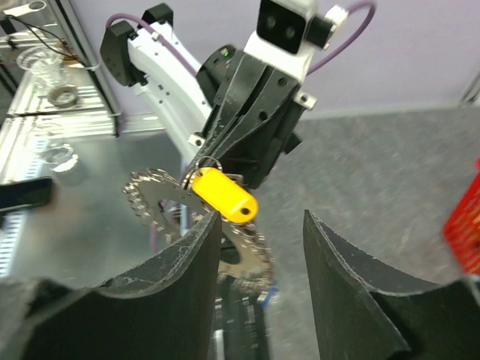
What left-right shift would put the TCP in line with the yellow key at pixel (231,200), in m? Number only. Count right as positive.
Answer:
-0.019
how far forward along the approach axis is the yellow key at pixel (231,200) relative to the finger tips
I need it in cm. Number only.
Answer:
3.5
